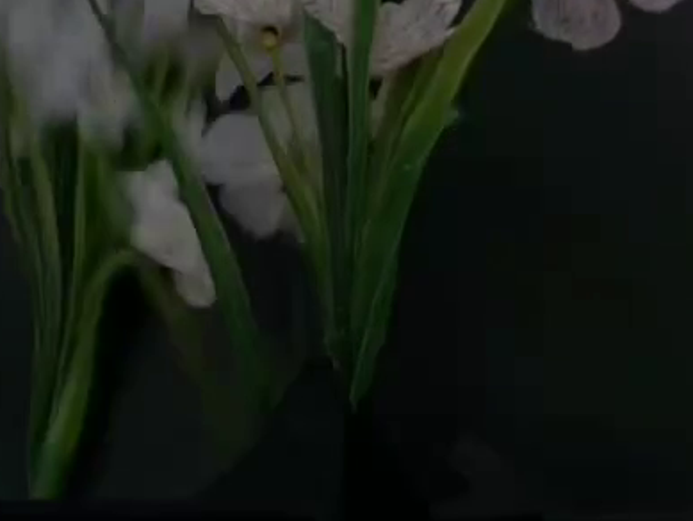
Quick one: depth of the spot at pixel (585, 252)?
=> 0.174 m
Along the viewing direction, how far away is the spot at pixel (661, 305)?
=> 0.167 m
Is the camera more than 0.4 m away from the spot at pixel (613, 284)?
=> No
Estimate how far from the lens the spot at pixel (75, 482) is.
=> 0.178 m
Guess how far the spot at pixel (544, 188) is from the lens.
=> 0.180 m
